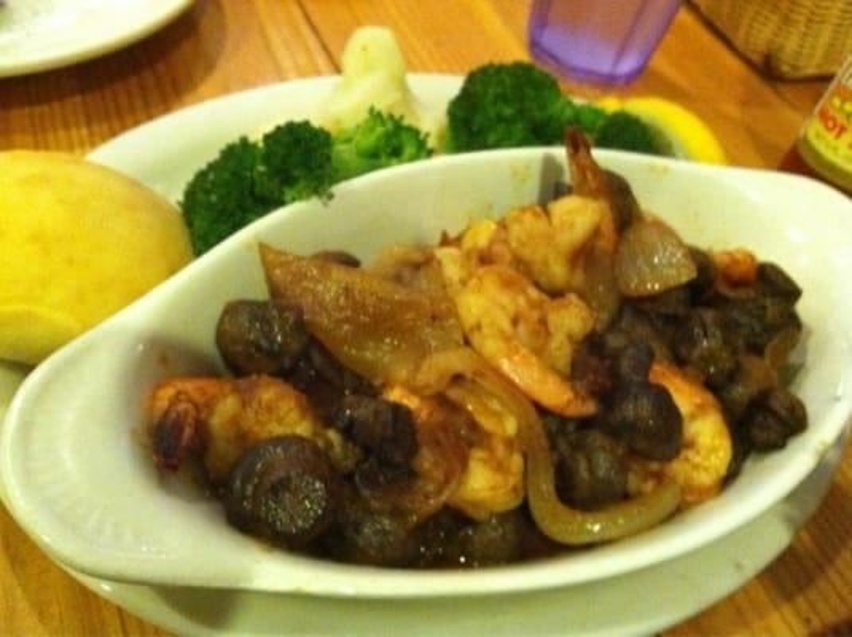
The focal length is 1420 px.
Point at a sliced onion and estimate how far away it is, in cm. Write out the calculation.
Location: (542, 464)
Edge pixels: (433, 355), (631, 534)
Size in the image = √((631 - 433)² + (534 - 355)²) = 267 px
Actual size ≈ 6.4 cm
Distance from the camera = focal length · actual size / size in the image = 1420 · 6.4 / 267 = 34.0 cm
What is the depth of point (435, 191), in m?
0.405
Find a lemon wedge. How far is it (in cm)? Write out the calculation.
Location: (674, 126)
Edge pixels: (604, 97), (726, 158)
Size in the image = √((726 - 604)² + (158 - 97)²) = 136 px
Actual size ≈ 4.6 cm
Distance from the camera = focal length · actual size / size in the image = 1420 · 4.6 / 136 = 48.0 cm
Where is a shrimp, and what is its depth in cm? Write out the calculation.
Location: (231, 421)
Edge pixels: (148, 419), (354, 449)
Size in the image = √((354 - 148)² + (449 - 419)²) = 208 px
Actual size ≈ 4.9 cm
Distance from the camera = focal length · actual size / size in the image = 1420 · 4.9 / 208 = 33.5 cm
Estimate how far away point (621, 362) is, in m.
0.353
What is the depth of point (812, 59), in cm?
57.0
